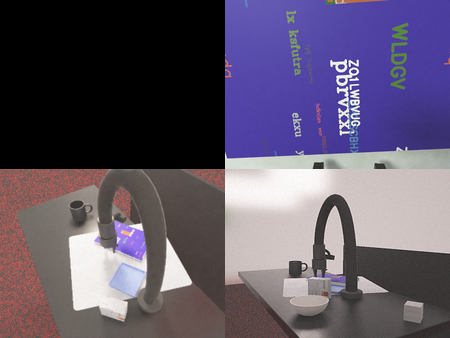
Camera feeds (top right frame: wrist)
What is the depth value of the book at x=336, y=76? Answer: Around 9.8 cm.
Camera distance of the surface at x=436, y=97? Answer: Looks like 10.1 cm.
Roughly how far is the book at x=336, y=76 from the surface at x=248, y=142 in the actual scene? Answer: The distance is about 8.2 cm.
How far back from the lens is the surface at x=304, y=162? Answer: Somewhere near 13.1 cm.
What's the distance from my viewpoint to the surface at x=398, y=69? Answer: 9.7 cm from the camera.
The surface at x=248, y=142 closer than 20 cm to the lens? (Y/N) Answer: Y.
